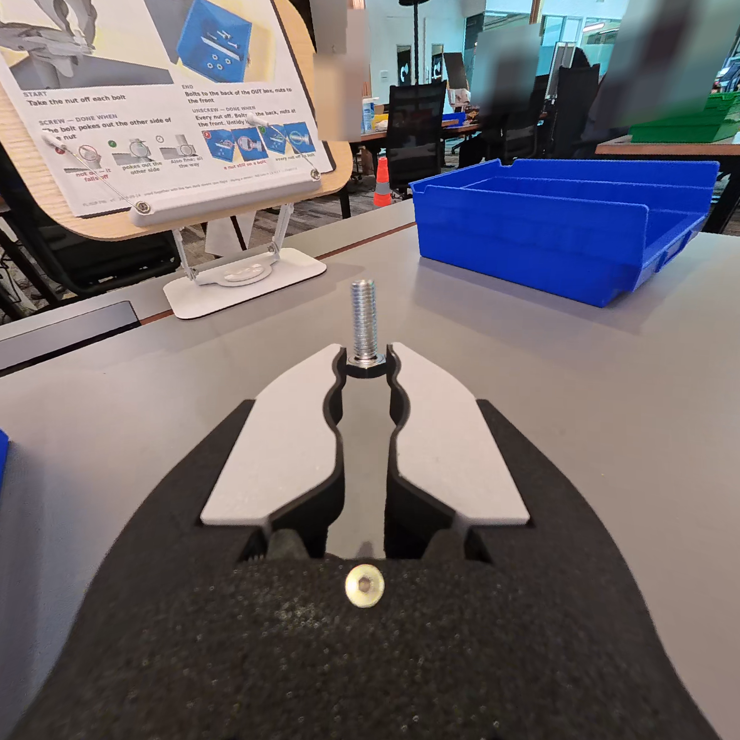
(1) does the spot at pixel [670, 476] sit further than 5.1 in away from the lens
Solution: Yes
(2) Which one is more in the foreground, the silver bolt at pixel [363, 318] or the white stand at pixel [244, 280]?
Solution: The nearer one is the silver bolt.
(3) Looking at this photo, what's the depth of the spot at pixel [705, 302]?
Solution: Around 12.5 in.
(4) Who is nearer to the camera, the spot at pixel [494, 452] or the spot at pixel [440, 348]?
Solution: The spot at pixel [494, 452] is nearer.
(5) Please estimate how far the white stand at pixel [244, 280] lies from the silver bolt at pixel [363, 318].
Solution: It comes to 16.1 in.
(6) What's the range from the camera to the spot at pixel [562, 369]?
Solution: Somewhere near 10.4 in.
